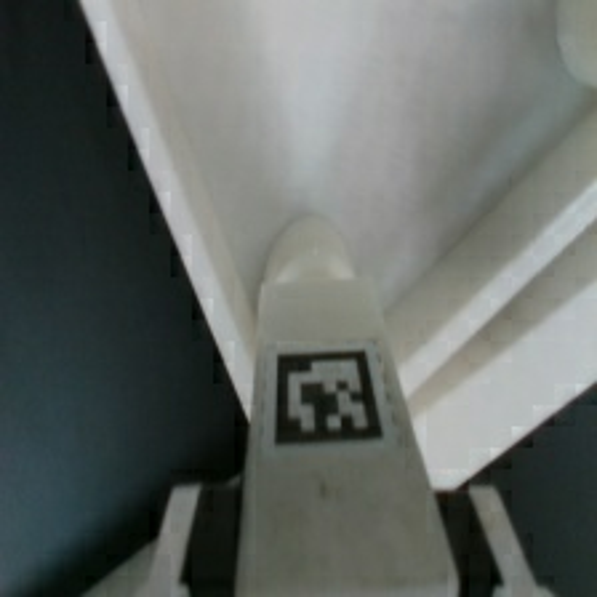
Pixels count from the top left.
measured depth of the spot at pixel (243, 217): 0.147m
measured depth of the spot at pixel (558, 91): 0.148m
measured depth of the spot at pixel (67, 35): 0.134m
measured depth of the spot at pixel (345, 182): 0.148m
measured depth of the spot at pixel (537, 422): 0.141m
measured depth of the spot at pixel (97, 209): 0.144m
